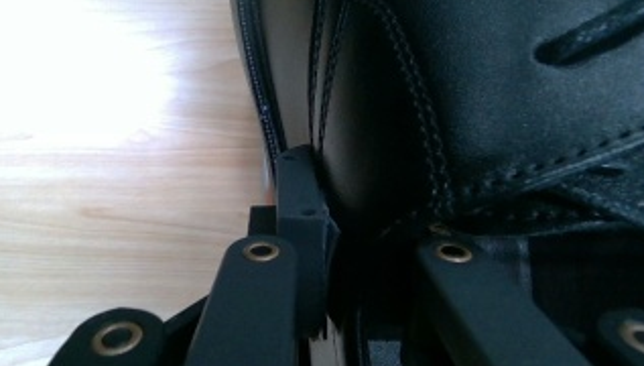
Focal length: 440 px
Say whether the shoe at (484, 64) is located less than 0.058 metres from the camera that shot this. No
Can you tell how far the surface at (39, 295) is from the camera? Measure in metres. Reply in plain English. The range from the camera to the surface at (39, 295) is 0.302 metres.
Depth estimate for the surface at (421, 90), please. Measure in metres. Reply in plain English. The distance between the lens and the surface at (421, 90) is 0.083 metres.
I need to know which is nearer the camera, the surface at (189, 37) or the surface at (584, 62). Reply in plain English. Looking at the surface at (189, 37) and the surface at (584, 62), what sits nearer the lens is the surface at (584, 62).
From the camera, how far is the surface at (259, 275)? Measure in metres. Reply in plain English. Relative to the camera, the surface at (259, 275) sits at a depth of 0.070 metres.
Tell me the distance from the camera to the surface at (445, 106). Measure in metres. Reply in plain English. The estimated depth of the surface at (445, 106) from the camera is 0.082 metres.
